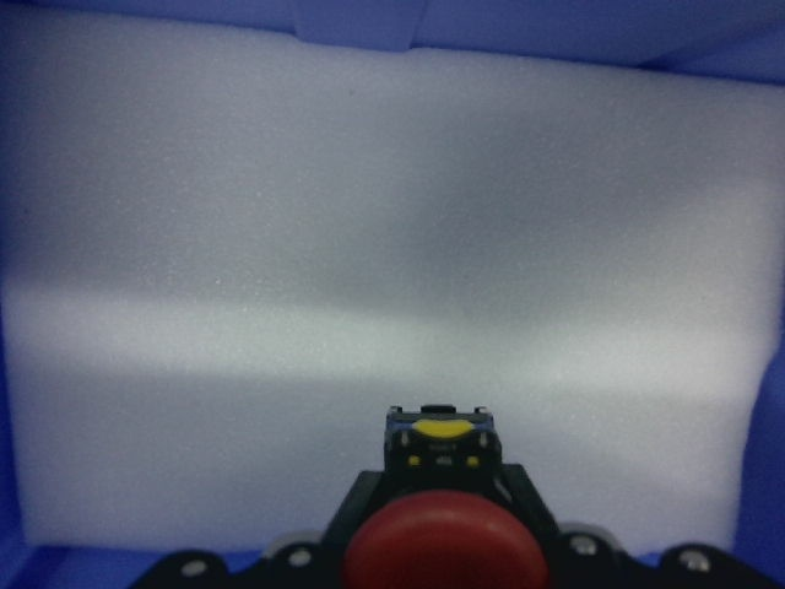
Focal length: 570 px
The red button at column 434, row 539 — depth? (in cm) About 11.5 cm
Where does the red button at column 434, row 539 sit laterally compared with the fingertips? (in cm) Left by 0.4 cm
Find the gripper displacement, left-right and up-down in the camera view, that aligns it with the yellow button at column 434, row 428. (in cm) Left by 0.1 cm / up by 2.4 cm
